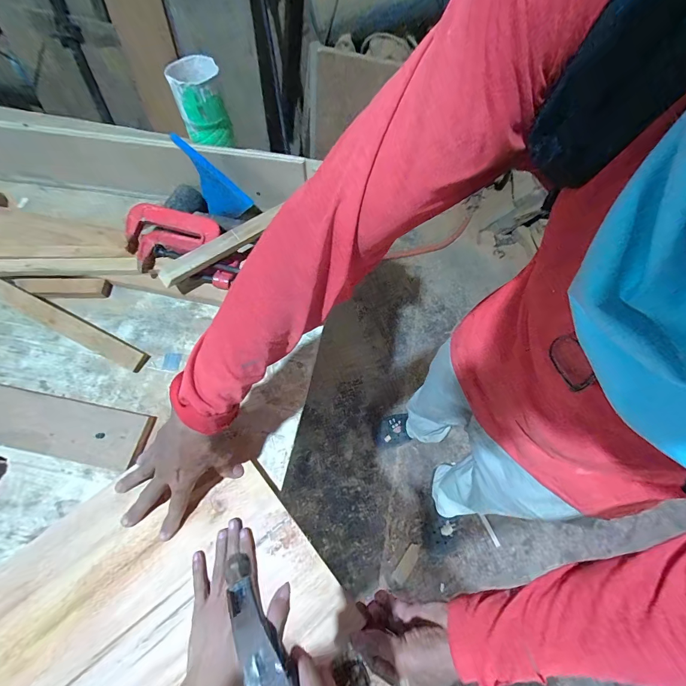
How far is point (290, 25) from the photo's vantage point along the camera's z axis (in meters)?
1.449

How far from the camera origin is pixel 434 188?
0.230 m

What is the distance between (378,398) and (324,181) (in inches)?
47.47

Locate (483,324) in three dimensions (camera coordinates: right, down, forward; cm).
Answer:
(20.7, -2.8, 49.5)

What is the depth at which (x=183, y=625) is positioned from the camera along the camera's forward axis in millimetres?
401

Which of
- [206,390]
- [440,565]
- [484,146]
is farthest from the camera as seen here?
[440,565]

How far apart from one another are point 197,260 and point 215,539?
41.2cm

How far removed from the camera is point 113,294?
0.603 m

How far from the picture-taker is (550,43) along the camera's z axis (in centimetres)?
16.8

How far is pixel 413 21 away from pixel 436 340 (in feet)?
3.976

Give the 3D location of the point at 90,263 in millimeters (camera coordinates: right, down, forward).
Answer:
(-445, -140, 596)

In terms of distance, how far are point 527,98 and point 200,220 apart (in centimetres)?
55.8

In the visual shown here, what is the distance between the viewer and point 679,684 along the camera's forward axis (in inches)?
9.97

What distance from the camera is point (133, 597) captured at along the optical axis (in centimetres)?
41.2

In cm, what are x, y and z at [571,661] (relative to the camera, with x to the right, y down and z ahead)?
(20.0, 27.8, 29.5)

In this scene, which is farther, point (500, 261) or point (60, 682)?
point (500, 261)

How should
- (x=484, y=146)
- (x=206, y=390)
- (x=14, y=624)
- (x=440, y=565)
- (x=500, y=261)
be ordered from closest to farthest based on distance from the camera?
1. (x=484, y=146)
2. (x=206, y=390)
3. (x=14, y=624)
4. (x=440, y=565)
5. (x=500, y=261)

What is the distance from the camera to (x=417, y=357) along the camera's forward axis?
1472 mm

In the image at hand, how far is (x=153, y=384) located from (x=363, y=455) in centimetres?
93.3

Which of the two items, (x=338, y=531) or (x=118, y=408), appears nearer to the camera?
(x=118, y=408)

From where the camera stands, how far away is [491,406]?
1.610ft

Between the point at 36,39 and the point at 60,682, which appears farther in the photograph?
the point at 36,39

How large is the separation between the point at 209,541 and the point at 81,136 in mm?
686
